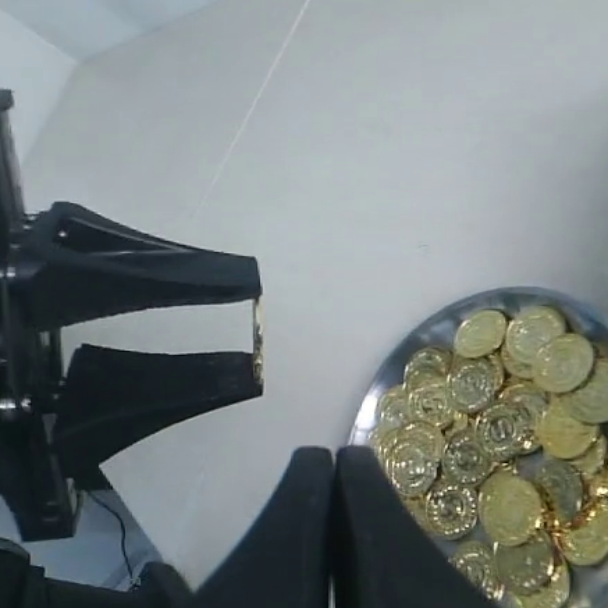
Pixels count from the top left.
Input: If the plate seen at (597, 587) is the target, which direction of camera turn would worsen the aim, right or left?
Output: Left.
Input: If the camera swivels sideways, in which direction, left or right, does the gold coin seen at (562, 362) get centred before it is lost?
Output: Right.
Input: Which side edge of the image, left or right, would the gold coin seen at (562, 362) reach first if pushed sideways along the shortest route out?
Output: Right.
